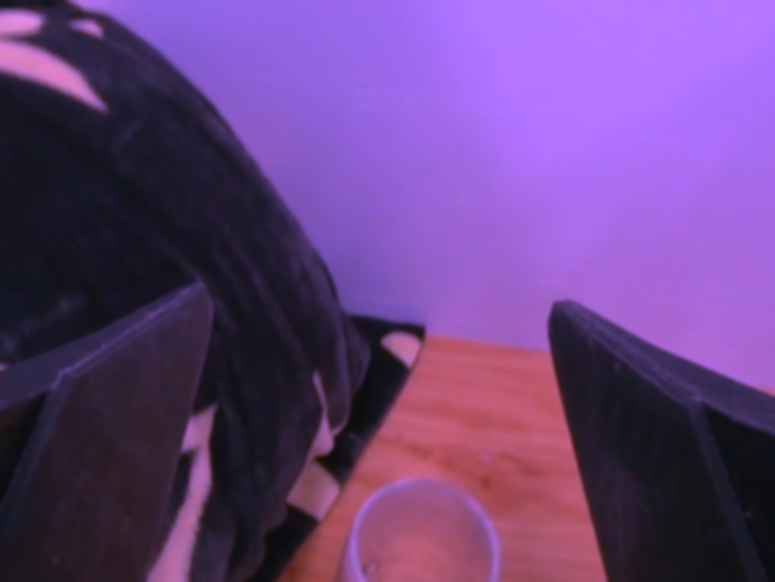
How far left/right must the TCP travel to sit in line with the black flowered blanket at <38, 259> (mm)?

Left by 122 millimetres.

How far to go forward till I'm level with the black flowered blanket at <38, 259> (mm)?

43 millimetres.

